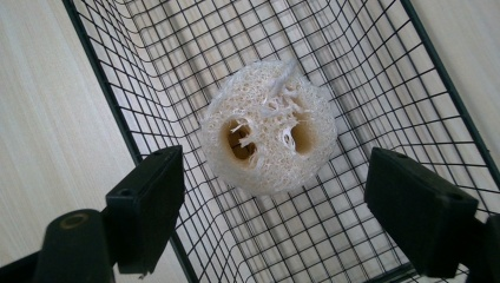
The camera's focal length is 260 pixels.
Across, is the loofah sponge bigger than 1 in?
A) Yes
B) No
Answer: A)
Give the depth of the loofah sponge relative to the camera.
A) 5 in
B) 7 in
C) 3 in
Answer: A)
